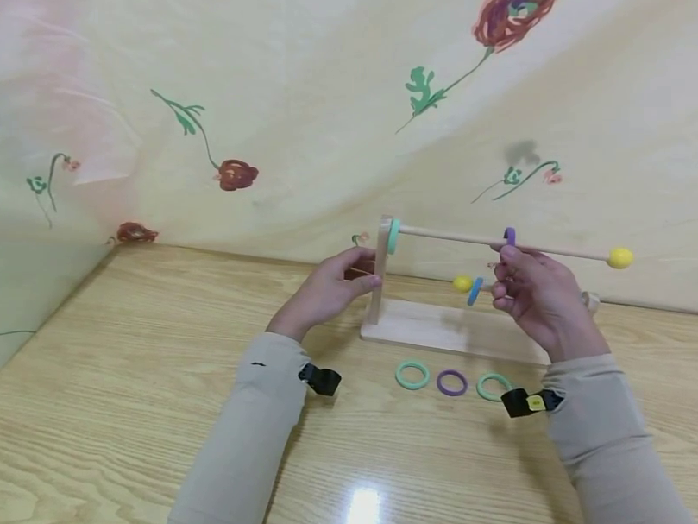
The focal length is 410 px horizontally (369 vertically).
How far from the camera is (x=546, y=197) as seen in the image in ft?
1.662

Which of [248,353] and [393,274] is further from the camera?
[393,274]

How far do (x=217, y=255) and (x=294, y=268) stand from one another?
0.443 feet

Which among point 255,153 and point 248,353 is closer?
point 248,353

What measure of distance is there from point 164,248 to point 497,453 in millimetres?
613

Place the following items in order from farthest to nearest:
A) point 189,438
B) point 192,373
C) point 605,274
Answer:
point 605,274 > point 192,373 > point 189,438

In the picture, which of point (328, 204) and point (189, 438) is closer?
point (189, 438)

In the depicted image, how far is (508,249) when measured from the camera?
1.376 ft

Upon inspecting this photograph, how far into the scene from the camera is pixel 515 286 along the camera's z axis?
0.450 meters

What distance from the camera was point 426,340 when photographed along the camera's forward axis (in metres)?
0.548

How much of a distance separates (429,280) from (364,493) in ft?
1.121

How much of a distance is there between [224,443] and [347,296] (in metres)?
0.198

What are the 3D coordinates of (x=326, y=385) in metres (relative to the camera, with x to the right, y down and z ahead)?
(-0.026, 0.155, 0.458)

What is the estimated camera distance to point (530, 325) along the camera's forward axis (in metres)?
0.415

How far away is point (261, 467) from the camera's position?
1.220ft

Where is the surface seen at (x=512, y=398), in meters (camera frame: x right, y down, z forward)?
(0.169, 0.155, 0.407)

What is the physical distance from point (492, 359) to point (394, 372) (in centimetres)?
13.9

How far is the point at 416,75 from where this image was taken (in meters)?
0.429

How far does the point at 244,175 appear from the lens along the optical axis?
1.829 feet

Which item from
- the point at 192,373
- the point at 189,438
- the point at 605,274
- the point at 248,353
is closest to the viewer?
the point at 248,353

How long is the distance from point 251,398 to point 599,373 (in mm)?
319

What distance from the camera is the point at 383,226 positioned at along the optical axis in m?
0.438

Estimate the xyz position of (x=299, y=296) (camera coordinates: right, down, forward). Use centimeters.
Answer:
(-5.3, 4.2, 44.6)
